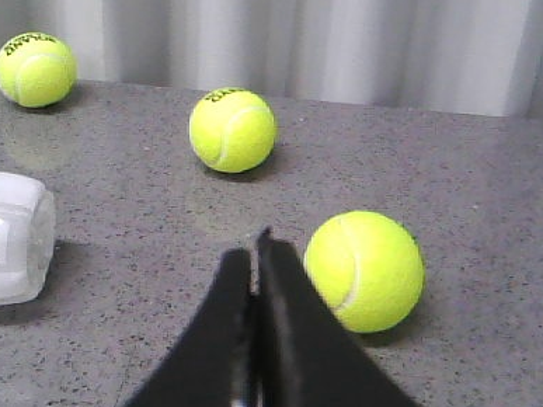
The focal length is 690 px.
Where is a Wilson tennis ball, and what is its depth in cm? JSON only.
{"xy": [365, 267], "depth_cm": 36.8}
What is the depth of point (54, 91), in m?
0.617
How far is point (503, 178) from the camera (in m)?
0.571
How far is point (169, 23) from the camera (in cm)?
70.5
